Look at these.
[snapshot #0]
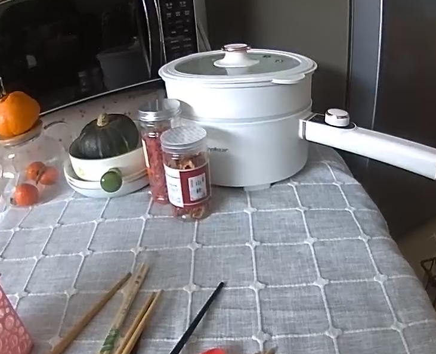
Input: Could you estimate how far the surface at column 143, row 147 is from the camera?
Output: 51.1 cm.
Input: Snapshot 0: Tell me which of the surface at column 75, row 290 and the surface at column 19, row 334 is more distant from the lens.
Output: The surface at column 75, row 290.
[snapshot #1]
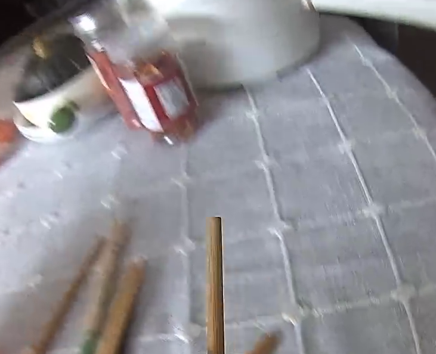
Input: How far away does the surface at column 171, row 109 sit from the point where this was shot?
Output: 33.5 cm.
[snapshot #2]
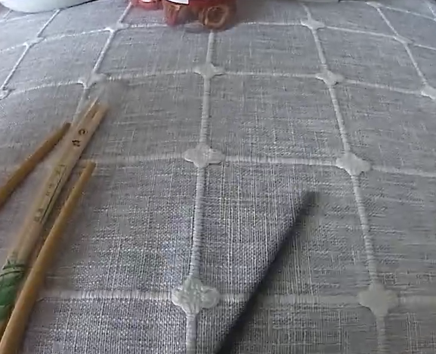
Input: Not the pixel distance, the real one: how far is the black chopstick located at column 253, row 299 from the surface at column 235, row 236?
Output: 2.8 cm.
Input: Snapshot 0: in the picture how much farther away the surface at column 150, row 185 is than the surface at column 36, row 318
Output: 18.4 cm.
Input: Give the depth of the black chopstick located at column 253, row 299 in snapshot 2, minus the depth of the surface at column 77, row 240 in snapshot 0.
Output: -34.8 cm.
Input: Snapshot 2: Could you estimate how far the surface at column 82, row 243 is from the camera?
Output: 14.6 cm.
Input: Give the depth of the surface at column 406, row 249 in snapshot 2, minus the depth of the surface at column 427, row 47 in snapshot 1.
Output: -39.8 cm.
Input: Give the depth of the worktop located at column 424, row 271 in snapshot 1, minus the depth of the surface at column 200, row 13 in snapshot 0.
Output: -80.3 cm.
